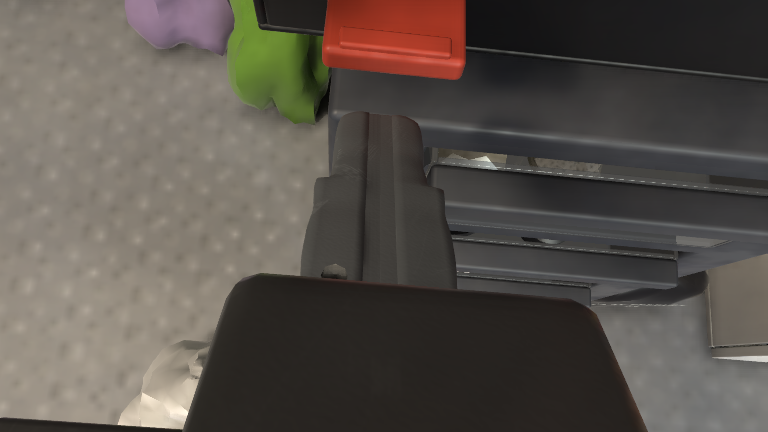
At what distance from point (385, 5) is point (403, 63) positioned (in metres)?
0.017

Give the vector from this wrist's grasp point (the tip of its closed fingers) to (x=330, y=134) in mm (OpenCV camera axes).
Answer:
(-21, -15, 95)

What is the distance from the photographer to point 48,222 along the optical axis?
39.93 inches

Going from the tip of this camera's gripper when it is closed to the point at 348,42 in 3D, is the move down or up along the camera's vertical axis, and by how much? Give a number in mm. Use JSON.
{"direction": "up", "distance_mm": 22}

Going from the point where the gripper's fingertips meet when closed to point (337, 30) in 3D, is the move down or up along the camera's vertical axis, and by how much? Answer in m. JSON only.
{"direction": "up", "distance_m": 0.026}

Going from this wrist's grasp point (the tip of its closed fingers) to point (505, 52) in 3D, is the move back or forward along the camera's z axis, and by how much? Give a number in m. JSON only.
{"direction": "forward", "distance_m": 0.083}

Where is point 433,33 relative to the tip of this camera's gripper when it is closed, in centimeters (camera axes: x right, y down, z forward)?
(1.4, -2.6, -1.3)

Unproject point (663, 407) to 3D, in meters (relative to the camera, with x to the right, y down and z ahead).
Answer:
(0.465, 0.318, 1.024)

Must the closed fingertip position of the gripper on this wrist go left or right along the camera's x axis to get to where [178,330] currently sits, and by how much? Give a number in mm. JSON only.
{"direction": "left", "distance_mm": 329}

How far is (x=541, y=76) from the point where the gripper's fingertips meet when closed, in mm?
115

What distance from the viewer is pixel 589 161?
26.7 centimetres

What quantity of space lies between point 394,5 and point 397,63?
17mm

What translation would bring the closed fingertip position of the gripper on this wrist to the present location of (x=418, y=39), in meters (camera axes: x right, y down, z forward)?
(0.010, -0.023, -0.016)

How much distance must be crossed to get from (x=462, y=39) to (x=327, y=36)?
0.034 meters

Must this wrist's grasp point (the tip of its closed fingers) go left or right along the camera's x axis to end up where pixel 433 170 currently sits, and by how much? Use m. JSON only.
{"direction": "right", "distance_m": 0.024}

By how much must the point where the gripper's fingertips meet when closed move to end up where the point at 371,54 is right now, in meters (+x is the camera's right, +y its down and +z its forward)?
(-0.001, -0.020, -0.016)

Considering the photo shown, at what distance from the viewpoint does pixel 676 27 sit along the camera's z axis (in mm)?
225

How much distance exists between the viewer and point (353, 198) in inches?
4.85

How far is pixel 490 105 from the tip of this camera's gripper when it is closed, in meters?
0.095

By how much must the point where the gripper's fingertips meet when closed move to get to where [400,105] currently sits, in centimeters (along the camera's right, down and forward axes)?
(0.8, -2.4, 7.7)
